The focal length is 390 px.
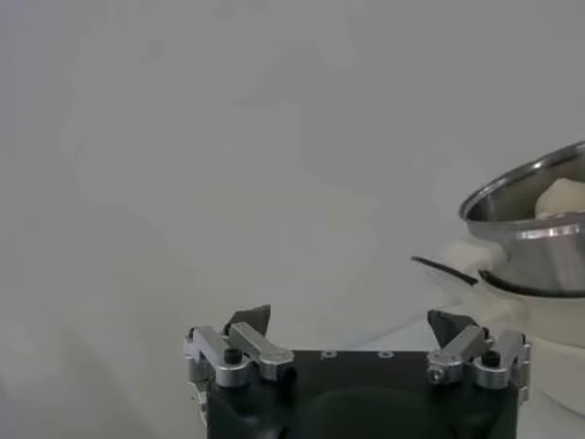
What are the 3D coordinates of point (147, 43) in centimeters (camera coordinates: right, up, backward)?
(-21.9, 26.7, -61.6)

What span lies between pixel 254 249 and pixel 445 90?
0.421 metres

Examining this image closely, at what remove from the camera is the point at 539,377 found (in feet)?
1.268

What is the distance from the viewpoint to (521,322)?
0.367m

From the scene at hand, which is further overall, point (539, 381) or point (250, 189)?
point (250, 189)

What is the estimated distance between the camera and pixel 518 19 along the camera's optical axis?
24.53 inches

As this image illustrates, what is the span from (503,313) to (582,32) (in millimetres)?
560

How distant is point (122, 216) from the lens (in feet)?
2.101

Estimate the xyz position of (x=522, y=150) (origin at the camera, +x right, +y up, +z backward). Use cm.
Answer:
(40.9, 12.2, -65.9)

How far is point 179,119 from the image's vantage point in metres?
0.631

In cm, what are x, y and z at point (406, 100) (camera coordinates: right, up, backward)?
(19.3, 20.0, -64.6)

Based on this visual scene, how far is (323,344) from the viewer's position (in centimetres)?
70.2

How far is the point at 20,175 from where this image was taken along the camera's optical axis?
620 mm

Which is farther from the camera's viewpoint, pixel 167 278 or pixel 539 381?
pixel 167 278

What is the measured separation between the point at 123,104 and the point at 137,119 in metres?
0.030

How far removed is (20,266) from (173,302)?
0.754ft

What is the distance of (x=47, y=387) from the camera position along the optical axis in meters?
0.657

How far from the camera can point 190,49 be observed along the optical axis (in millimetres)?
621

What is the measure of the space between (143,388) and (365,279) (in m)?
0.416
